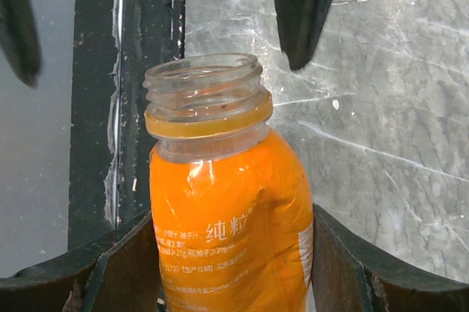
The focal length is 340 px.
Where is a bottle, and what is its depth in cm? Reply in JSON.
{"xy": [231, 198], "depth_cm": 9.6}
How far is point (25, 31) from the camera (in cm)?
8.3
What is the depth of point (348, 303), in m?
0.09
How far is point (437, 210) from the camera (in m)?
0.25
